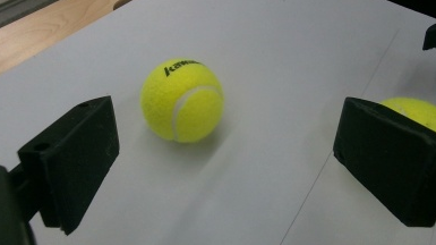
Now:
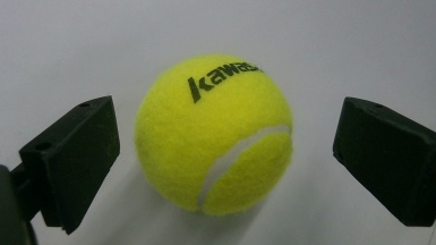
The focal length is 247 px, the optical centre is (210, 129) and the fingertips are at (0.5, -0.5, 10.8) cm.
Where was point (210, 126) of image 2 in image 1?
[173, 85]
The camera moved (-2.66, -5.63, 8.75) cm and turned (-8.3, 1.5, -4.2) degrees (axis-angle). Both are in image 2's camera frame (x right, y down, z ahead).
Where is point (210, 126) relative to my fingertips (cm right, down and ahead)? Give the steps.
Same point in image 1: (173, 85)
Lens distortion: small
Corrected for the turn = (173, 85) rotated by (8.3, -1.5, 4.2) degrees = (170, 44)
Shift in y = 44 - 126 = -82 px
Pixels from centre = 44 - 129 = -85 px
Depth = (focal length * move down - pixels from centre * move ahead) / shift = (247 * (-5.63) - (-85) * 8.75) / (-82) = (-1390.61 - (-743.75)) / (-82) = -646.86 / (-82) = 7.9 cm
Right of the camera = (x - centre x) * depth / focal length = (210 - 210) * 7.9 / 247 = 0.0 cm
Down from the camera = (y - centre y) * depth / focal length = (126 - 129) * 7.9 / 247 = -0.1 cm
From the fingertips = (right, down, depth) - fingertips = (0.0, -0.1, 7.9) - (0.5, -0.5, 10.8) = (-0.5, 0.4, -2.9) cm
If I closed now, would that point be between the fingertips? maybe
